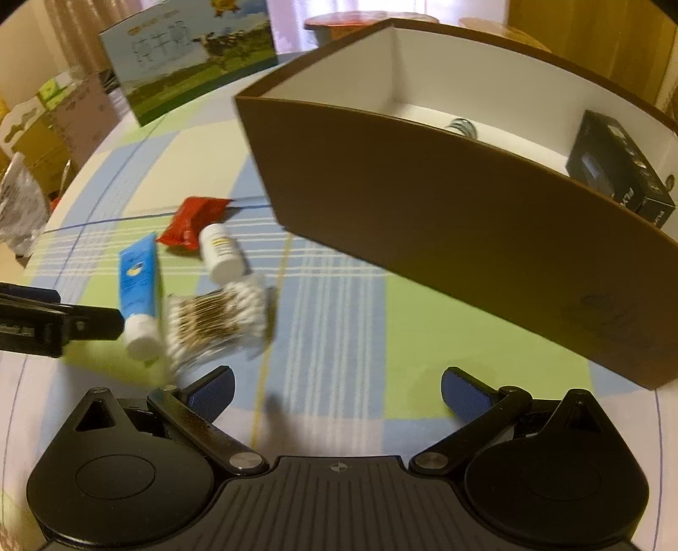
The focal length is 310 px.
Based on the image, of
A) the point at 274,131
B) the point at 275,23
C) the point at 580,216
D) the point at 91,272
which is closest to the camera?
the point at 580,216

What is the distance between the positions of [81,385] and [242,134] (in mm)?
326

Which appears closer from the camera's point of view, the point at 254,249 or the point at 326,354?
the point at 326,354

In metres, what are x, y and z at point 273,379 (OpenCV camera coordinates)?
(-0.039, 0.053, 0.190)

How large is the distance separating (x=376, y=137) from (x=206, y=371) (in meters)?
0.175

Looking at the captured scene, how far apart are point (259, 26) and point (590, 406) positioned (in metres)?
0.610

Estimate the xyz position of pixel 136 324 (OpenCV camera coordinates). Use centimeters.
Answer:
(-14.0, 2.1, 19.1)

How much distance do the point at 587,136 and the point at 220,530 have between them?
1.192 ft

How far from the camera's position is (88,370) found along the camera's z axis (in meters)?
0.201

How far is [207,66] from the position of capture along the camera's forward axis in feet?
1.301

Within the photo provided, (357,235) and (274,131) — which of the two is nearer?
(274,131)

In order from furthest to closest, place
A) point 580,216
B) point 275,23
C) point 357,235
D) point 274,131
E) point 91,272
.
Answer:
point 275,23 > point 91,272 > point 357,235 > point 274,131 > point 580,216

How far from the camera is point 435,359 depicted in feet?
0.607

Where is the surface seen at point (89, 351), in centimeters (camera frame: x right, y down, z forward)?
(-21.4, 5.0, 21.1)

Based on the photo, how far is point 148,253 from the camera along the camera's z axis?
0.820 ft

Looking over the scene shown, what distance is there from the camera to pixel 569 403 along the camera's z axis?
0.068 metres

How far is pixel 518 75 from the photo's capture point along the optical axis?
0.228 meters

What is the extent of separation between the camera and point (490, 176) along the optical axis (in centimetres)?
11.6

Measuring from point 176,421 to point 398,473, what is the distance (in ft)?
0.179

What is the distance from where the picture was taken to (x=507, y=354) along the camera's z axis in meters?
0.179

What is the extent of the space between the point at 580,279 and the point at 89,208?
20.05 inches

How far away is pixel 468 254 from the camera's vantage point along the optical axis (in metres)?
0.163

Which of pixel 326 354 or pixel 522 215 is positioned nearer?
pixel 522 215
